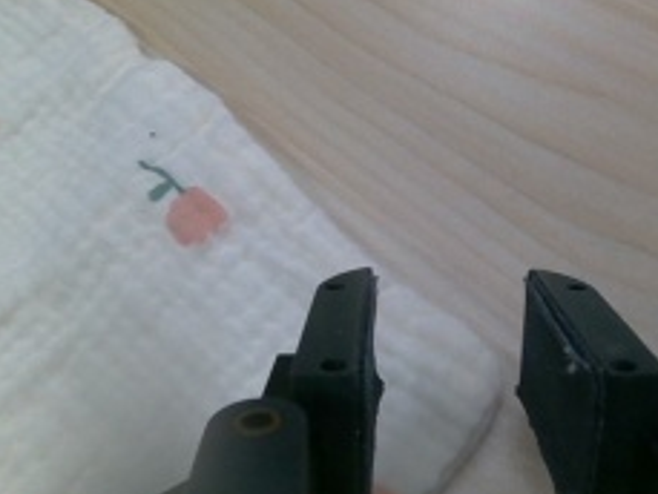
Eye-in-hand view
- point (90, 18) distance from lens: 8 inches
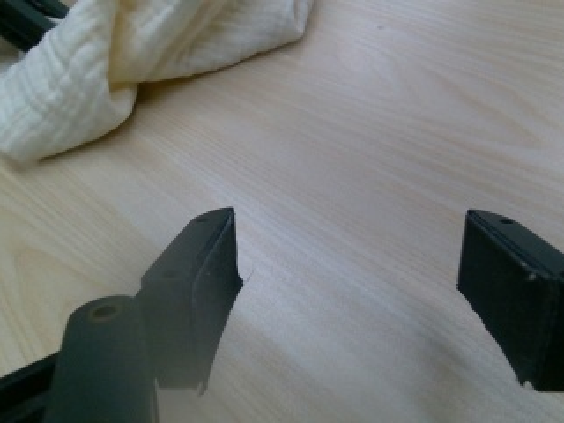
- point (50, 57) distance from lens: 7 inches
